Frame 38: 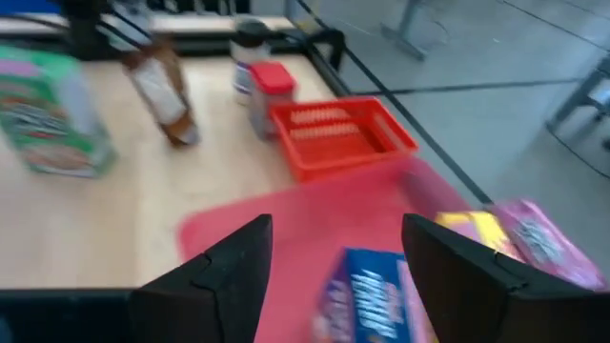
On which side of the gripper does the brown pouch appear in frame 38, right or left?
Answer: left
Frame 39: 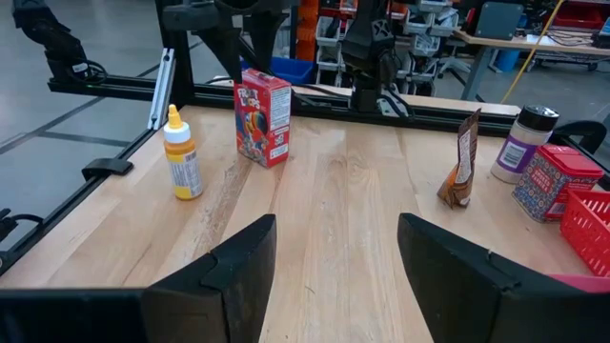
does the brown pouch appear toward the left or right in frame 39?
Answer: right
